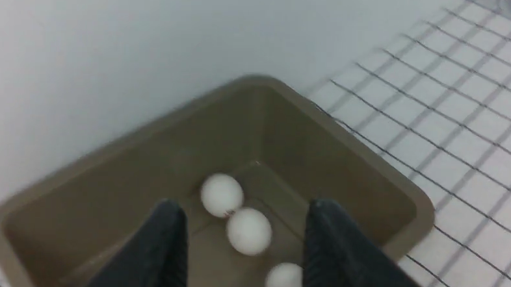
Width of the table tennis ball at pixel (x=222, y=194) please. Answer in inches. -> 1.5
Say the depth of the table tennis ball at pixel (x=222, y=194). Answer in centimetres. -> 55.2
